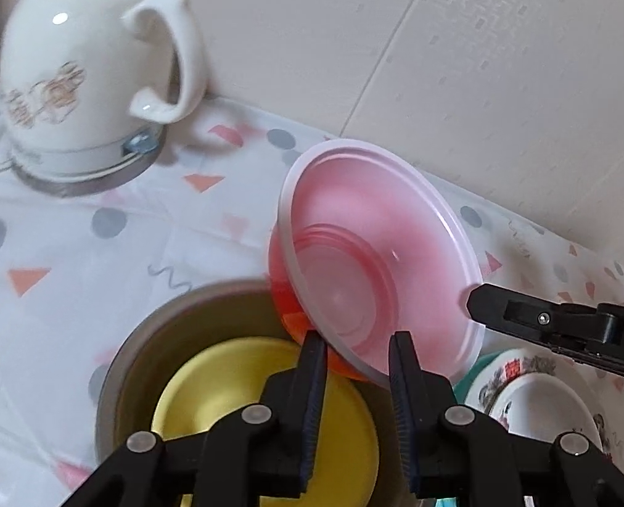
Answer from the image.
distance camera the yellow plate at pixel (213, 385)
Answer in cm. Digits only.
18.5
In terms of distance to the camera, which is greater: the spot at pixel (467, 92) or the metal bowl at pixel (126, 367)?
spot at pixel (467, 92)
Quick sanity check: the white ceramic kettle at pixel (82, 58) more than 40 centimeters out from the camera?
no
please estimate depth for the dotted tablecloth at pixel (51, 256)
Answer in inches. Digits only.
8.6
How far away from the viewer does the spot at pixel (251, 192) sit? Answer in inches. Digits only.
12.6
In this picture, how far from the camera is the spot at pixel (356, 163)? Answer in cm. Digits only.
18.0
